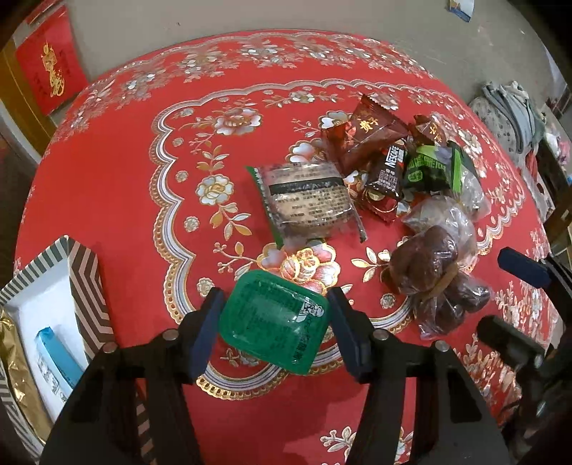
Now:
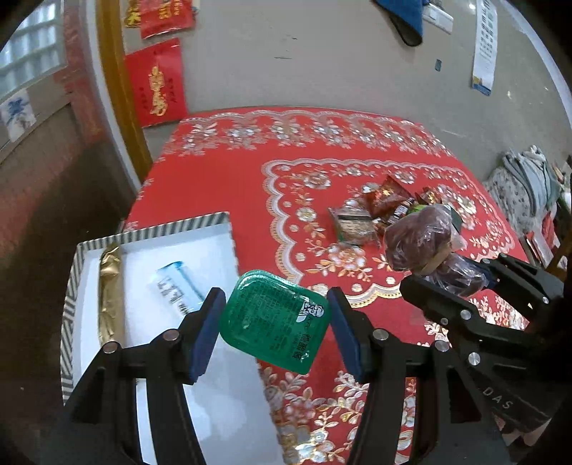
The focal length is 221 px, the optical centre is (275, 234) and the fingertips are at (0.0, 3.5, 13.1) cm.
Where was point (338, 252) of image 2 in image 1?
[281, 263]
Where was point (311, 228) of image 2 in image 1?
[224, 217]
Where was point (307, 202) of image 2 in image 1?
[217, 165]
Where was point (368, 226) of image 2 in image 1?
[337, 200]
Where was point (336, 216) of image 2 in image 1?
[267, 188]
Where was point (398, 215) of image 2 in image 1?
[392, 168]
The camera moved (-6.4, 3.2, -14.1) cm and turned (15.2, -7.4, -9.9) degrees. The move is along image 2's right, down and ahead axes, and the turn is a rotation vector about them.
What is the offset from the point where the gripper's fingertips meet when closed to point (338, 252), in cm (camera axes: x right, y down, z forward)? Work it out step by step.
In image 1: (281, 263)
Lens distortion: small
Without the rotation = (281, 263) rotated by (-15.2, 7.4, 9.9) degrees = (300, 330)
Parallax in y = 330 - 252 = 78 px
Pixels from centre = 330 - 234 = 96 px
Depth = (focal length × move down - pixels from centre × move ahead) / parallax = (221 × 3.2 - 96 × (-14.1)) / 78 = (707.2 - (-1353.6)) / 78 = 2060.8 / 78 = 26.4 cm
Right of the camera ≈ 7.8 cm
Down from the camera ≈ 2.2 cm
Offset = (right, down, depth) - fingertips = (7.8, 2.2, 26.4) - (0.0, 3.5, 13.1) = (7.8, -1.3, 13.3) cm
If I closed now, would that point be between the fingertips? no
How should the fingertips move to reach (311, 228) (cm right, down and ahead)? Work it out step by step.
In image 1: (224, 217)
Lens distortion: small
Without the rotation = (224, 217) rotated by (-15.2, 7.4, 9.9) degrees = (252, 270)
Parallax in x = 252 - 311 = -59 px
Pixels from centre = 252 - 275 = -23 px
Depth = (focal length × move right - pixels from centre × move ahead) / parallax = (221 × (-6.4) - (-23) × (-14.1)) / (-59) = (-1414.4 - 324.3) / (-59) = -1738.7 / (-59) = 29.5 cm
Right of the camera = (x - centre x) × depth / focal length = (311 - 275) × 29.5 / 221 = 4.8 cm
Down from the camera = (y - centre y) × depth / focal length = (228 - 234) × 29.5 / 221 = -0.8 cm
Offset = (right, down, depth) - fingertips = (4.8, -0.8, 29.5) - (0.0, 3.5, 13.1) = (4.8, -4.3, 16.4) cm
If I closed now, would that point be between the fingertips? no
